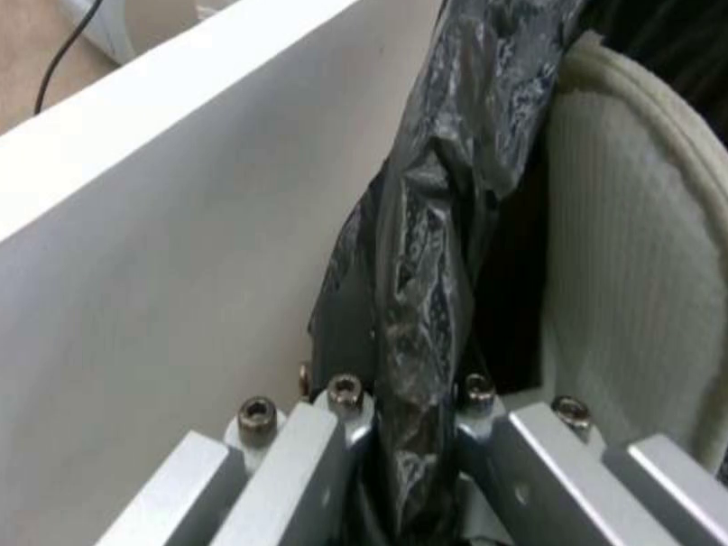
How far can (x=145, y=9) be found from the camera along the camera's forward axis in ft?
2.094

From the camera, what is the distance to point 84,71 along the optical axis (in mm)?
772

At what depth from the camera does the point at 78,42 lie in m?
0.813

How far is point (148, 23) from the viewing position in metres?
0.648

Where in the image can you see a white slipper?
(640, 269)

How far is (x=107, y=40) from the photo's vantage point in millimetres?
705
